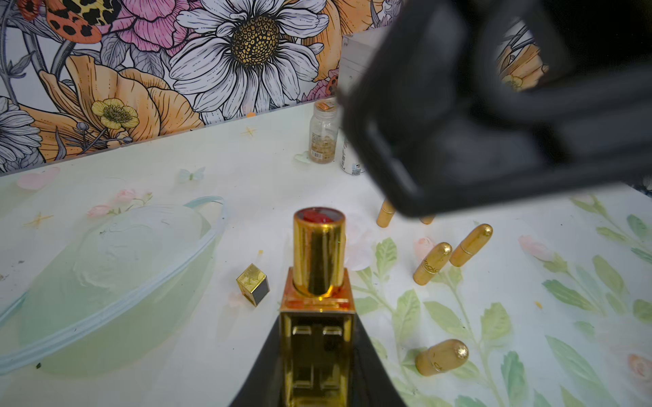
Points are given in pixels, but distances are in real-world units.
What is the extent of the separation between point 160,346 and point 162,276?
7.4 centimetres

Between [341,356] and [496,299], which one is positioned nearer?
[341,356]

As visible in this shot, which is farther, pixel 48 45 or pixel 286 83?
pixel 286 83

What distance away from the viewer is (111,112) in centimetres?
41.7

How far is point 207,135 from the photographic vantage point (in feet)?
1.518

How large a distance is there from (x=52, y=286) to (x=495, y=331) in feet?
1.662

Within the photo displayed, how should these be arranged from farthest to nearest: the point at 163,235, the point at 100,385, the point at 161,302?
the point at 163,235
the point at 161,302
the point at 100,385

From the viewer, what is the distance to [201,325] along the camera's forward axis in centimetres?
24.6

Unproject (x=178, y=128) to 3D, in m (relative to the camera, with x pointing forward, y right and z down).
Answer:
(0.495, -0.303, -0.137)

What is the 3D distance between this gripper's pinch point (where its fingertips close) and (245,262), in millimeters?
224

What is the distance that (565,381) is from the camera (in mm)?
233

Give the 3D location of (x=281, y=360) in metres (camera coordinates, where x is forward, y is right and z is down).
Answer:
(0.068, -0.011, 0.046)

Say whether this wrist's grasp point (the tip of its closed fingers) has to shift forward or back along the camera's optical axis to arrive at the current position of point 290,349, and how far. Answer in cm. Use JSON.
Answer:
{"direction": "back", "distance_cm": 2.5}

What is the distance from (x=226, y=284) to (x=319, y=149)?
0.811ft

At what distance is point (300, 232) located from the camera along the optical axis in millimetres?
69

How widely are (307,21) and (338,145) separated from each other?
26.2cm

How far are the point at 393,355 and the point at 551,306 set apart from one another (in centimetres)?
21.5

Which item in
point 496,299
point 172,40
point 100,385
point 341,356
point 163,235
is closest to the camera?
point 341,356

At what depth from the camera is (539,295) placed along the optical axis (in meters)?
0.289

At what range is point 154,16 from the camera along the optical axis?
0.365 m

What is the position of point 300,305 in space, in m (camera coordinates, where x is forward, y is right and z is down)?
(0.069, -0.006, 0.031)

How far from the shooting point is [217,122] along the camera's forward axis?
20.91 inches

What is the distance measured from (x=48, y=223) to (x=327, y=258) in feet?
1.465

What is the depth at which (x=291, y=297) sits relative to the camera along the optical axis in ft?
0.231

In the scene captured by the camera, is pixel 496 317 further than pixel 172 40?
No

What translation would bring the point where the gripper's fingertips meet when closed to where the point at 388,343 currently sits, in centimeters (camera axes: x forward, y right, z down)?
(14.9, 7.4, 9.6)

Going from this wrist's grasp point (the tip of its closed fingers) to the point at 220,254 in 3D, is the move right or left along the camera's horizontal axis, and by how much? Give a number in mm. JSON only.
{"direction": "left", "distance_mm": 129}
